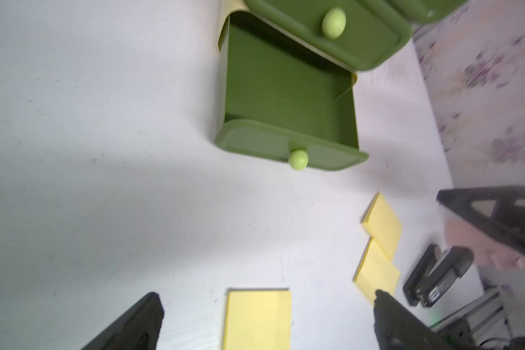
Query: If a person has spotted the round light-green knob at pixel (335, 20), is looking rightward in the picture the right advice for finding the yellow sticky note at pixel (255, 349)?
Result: No.
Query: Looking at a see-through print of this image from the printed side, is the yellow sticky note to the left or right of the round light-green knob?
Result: Left.
